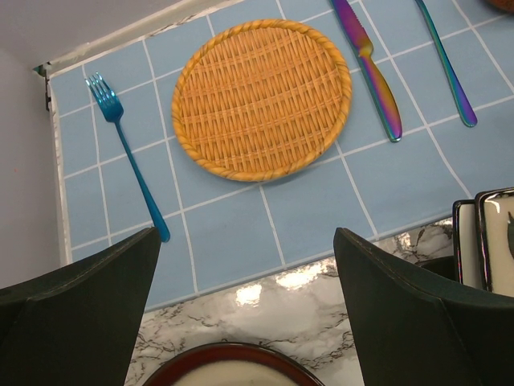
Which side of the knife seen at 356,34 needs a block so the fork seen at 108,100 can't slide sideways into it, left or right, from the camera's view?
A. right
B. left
B
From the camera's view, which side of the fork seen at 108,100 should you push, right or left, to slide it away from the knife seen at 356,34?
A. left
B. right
B
